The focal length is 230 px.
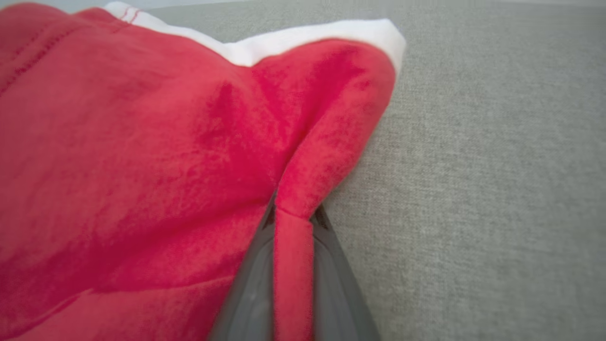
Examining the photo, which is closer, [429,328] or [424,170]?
[429,328]

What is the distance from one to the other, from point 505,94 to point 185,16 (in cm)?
28.9

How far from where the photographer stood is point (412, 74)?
13.3 cm

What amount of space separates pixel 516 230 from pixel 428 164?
0.040 meters

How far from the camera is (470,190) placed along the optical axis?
0.093 meters

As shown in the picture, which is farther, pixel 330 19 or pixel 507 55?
pixel 330 19

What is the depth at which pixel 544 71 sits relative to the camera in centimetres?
12.3

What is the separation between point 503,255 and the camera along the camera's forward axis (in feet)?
0.264

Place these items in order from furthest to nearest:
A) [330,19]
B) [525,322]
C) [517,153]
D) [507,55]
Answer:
[330,19] > [507,55] > [517,153] > [525,322]

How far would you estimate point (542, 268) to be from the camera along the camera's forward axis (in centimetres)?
7.7

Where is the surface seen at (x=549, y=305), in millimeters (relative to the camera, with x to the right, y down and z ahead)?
(80, 38, 72)

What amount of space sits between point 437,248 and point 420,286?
1.5 centimetres

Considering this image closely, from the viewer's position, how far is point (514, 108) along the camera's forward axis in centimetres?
11.2

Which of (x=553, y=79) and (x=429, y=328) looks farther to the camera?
(x=553, y=79)

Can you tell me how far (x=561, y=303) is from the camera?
0.233 feet

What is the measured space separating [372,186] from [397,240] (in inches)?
0.97

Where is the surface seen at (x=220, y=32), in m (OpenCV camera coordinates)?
(-0.073, -0.138, 0.202)

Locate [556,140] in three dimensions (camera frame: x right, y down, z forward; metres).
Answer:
(0.114, -0.022, 0.100)

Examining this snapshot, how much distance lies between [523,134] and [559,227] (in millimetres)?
45

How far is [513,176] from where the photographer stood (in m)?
0.094

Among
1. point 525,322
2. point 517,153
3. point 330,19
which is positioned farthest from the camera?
point 330,19

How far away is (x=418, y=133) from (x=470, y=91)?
4.3 centimetres

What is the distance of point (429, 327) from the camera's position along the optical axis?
74 millimetres
